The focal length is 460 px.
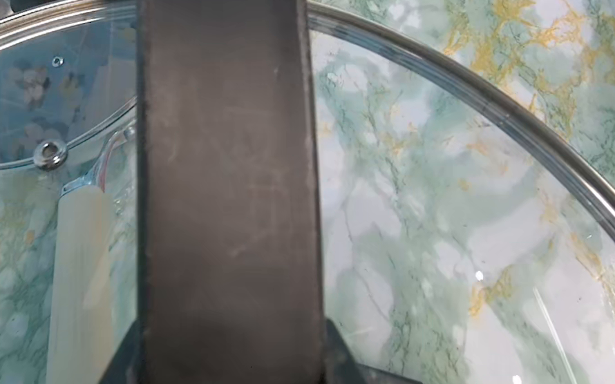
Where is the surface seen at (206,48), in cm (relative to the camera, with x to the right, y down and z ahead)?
(-1.9, -2.6, 8.3)

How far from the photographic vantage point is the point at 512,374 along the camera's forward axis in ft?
1.07

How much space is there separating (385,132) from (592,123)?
14.0 cm

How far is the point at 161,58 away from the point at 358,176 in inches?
12.10

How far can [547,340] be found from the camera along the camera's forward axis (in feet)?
1.08

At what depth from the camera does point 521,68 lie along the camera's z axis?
0.40 meters

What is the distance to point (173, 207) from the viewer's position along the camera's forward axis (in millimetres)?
82

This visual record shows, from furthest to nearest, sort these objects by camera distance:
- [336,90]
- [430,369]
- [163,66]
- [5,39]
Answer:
[336,90], [430,369], [5,39], [163,66]

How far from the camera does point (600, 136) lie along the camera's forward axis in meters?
0.37

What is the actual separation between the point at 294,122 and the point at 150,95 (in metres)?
0.03

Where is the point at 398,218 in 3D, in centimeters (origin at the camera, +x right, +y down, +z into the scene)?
(6.2, 1.3, 36.6)

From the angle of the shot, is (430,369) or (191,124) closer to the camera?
(191,124)

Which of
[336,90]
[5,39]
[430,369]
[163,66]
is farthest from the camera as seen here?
[336,90]

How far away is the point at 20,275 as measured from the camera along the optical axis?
38.4cm

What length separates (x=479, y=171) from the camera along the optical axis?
1.218 ft

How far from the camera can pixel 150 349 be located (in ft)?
0.27

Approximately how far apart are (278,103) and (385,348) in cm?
27.6

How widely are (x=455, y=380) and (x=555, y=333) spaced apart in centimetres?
6.5

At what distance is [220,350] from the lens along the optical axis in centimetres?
8.5

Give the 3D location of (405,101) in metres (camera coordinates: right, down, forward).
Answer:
(0.079, -0.074, 0.401)

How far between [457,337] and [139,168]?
11.50 inches

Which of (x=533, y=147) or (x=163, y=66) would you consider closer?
(x=163, y=66)

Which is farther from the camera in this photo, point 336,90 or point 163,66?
point 336,90
